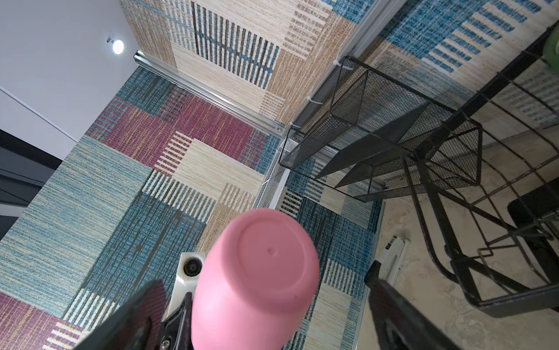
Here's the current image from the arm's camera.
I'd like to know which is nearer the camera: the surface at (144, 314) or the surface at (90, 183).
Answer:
The surface at (144, 314)
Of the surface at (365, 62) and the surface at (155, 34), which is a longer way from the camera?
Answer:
The surface at (155, 34)
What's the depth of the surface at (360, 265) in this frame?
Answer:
~0.788 m
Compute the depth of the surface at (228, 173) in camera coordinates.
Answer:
~0.730 m
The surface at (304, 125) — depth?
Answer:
~0.654 m
